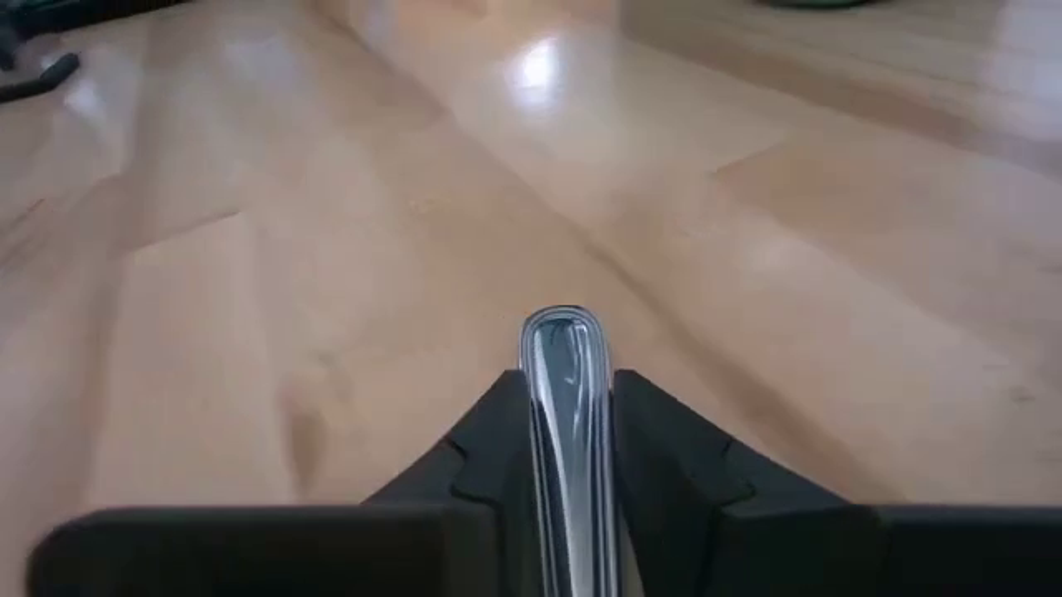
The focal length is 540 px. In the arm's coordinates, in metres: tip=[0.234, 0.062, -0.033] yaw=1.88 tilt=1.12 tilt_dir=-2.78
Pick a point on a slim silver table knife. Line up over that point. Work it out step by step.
Slim silver table knife: at (566, 398)
Where the gripper would land: (578, 393)
Error right in the picture ≈ -0.001 m
Error up in the picture ≈ -0.008 m
Picture right, in the arm's axes = (cos(yaw), sin(yaw)) = (cos(1.88), sin(1.88)) = (-0.304, 0.953)
Picture up, in the arm's axes = (-sin(yaw), cos(yaw)) = (-0.953, -0.304)
Move = error right × picture right + error up × picture up = -0.001 × (-0.304, 0.953) + (-0.008) × (-0.953, -0.304) = (0.008, 0.001) m
Goal = tip + move = (0.234, 0.062) + (0.008, 0.001) = (0.242, 0.063) m
Length of the move = √(0.008² + 0.001²) = 0.008 m
Lined up already (within 0.02 m)? 0.008 < 0.02, so yes
